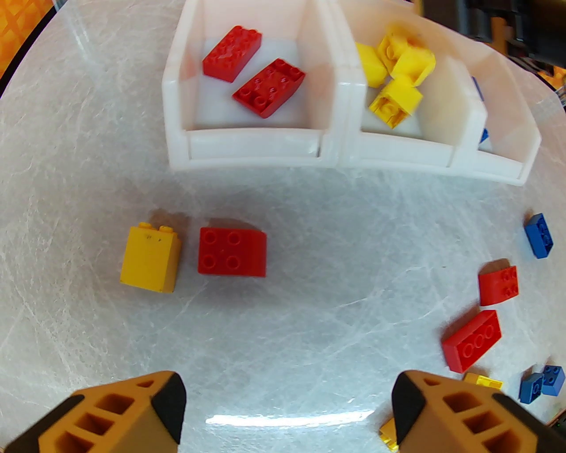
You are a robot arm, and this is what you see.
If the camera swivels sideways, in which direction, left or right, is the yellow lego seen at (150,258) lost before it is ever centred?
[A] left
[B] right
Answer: B
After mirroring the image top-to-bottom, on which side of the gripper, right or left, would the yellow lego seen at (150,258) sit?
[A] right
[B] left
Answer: B
